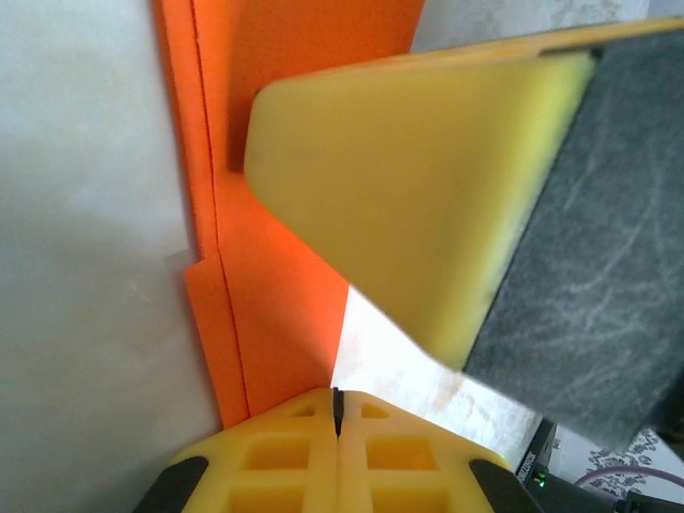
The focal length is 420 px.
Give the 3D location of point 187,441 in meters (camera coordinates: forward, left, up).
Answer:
(0.069, 0.024, -0.030)

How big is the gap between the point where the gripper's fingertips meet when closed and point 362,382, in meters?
0.02

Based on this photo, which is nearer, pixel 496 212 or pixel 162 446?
pixel 496 212

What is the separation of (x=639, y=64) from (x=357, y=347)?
82 millimetres

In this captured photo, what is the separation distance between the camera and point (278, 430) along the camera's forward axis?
0.07m

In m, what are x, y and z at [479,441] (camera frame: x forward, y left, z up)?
(0.222, -0.077, -0.097)

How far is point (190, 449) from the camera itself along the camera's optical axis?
0.07 meters

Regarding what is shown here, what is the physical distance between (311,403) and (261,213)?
4.0cm

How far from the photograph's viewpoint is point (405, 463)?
73 mm

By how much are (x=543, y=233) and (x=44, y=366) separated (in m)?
0.06

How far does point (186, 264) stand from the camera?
2.45 inches

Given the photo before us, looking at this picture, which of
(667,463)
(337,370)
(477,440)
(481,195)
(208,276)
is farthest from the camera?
(667,463)

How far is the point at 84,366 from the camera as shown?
0.175 ft

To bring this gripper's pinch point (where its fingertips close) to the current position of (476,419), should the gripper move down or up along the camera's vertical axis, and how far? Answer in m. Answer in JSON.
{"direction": "down", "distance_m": 0.044}

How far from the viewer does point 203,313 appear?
2.56 inches

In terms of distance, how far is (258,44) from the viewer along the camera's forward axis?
0.06m

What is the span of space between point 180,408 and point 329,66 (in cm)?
6.3

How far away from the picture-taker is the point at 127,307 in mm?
56

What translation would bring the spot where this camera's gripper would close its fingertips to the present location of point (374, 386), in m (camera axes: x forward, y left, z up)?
(0.023, -0.010, -0.001)

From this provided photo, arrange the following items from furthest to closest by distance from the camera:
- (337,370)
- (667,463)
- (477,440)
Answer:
(667,463), (477,440), (337,370)

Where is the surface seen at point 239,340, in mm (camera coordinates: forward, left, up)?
(72, 16, -14)

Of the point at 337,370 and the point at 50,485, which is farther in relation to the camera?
the point at 337,370

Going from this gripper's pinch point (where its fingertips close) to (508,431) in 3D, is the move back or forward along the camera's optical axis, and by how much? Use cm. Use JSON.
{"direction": "forward", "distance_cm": 18.1}

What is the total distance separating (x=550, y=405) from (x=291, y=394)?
0.162ft

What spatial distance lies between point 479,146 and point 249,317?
48 millimetres

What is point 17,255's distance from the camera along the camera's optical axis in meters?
0.04

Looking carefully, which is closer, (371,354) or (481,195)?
(481,195)
